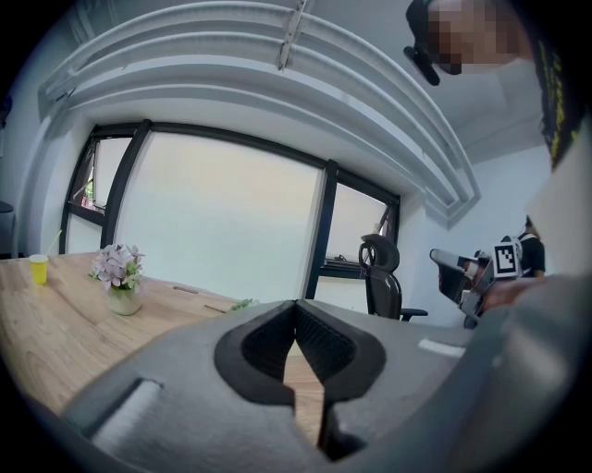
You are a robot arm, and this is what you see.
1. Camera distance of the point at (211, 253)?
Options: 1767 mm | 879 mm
879 mm
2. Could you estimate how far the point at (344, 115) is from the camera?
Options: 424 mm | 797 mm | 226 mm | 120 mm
797 mm
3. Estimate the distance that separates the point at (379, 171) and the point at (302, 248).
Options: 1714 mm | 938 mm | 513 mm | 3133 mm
938 mm
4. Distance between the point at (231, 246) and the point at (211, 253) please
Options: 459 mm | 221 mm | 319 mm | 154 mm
154 mm
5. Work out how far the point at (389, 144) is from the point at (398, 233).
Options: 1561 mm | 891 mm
891 mm
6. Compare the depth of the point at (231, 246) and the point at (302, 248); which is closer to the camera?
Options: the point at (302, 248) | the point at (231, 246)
the point at (231, 246)
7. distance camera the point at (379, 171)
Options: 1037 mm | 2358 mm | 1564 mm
1037 mm
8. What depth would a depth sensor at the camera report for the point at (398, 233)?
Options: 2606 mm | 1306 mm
1306 mm
